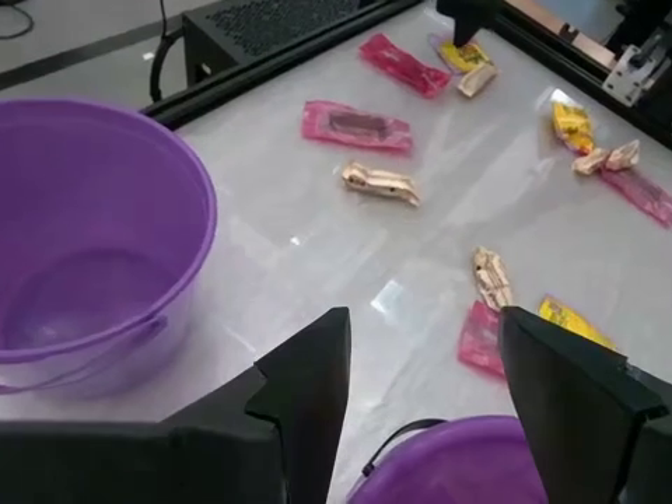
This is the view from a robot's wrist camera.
1. What forward advance puts the fingertips level with the purple bucket near 74,198 in millimeters?
173
2. How far is the yellow packet near 559,308 from my fingertips in millimeters?
332
3. In the left-right direction, how far is the purple bucket near 74,198 from the fingers in millimeters? Use signs: + is right.
-200
